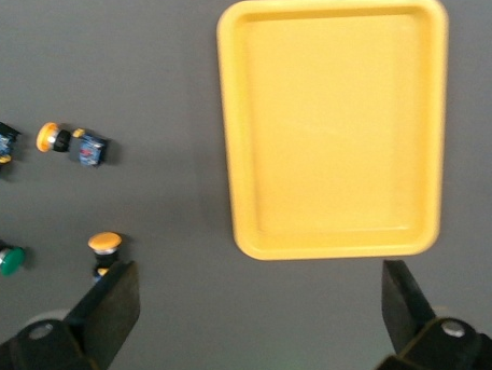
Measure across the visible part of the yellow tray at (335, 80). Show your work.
Physical size ~ 26.7 cm
Opposite edges: (225, 130), (442, 123)
Size in pixels = sqrt((442 - 225)**2 + (130 - 123)**2) = 217 px
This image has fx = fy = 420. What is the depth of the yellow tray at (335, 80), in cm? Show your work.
Depth = focal length * physical size / size in pixels = 420 * 26.7 / 217 = 51.7 cm
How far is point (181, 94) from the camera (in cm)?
53.9
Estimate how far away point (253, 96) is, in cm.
53.4
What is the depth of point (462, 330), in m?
0.102
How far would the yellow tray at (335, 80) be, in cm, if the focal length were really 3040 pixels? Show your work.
Depth = focal length * physical size / size in pixels = 3040 * 26.7 / 217 = 374.0 cm
